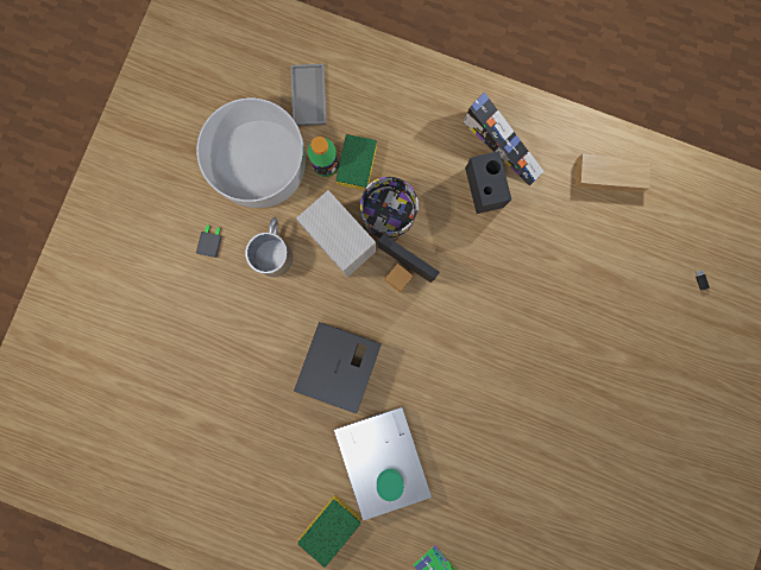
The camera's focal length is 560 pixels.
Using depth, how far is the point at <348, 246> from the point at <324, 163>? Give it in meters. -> 0.175
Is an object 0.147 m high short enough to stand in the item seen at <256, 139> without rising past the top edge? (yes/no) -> no
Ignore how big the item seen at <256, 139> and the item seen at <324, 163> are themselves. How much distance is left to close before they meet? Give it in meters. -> 0.008
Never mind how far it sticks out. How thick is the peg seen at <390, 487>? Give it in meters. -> 0.051
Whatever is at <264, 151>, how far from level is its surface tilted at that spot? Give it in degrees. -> 0
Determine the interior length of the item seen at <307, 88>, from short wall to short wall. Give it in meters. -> 0.118
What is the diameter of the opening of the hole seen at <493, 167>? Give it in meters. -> 0.028
